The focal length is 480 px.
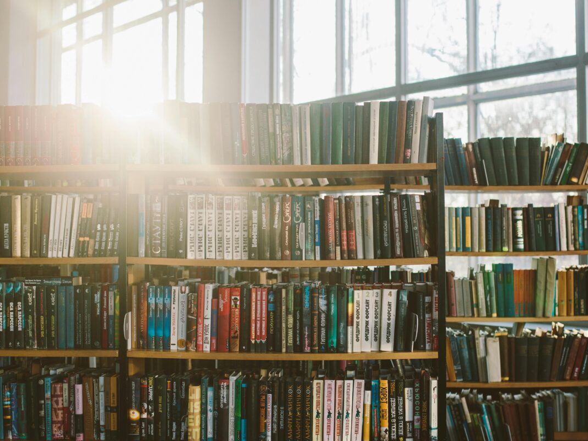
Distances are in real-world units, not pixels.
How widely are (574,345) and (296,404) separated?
1.89m

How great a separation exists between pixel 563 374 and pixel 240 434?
2049 millimetres

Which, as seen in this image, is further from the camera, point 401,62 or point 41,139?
point 401,62

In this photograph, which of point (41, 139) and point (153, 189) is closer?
point (41, 139)

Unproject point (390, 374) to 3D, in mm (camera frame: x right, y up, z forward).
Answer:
(416, -662, 2062)

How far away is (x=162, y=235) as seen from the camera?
2.04 metres

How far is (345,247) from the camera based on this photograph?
6.65ft

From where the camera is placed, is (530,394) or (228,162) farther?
(530,394)

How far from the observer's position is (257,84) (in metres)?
4.71

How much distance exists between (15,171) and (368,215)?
1.53 m

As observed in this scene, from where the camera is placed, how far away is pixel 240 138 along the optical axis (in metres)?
2.02

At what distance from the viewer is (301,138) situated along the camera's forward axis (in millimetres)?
2028

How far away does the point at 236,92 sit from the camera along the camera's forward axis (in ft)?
15.0

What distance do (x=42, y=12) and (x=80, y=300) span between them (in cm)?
652

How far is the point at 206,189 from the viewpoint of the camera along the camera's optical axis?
329 cm

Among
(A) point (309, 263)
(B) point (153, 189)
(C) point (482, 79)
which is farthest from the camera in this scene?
(C) point (482, 79)

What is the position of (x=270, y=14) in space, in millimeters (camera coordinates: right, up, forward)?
(-236, 2099, 4836)

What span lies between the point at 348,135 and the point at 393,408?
1155mm

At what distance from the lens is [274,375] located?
2.06 m

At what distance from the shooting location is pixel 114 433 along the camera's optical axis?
205 cm

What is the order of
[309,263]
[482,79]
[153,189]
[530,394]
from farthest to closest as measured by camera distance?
[482,79], [530,394], [153,189], [309,263]

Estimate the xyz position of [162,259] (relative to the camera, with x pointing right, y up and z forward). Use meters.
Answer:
(-0.56, -0.17, 2.02)

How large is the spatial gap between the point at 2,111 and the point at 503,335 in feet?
9.60
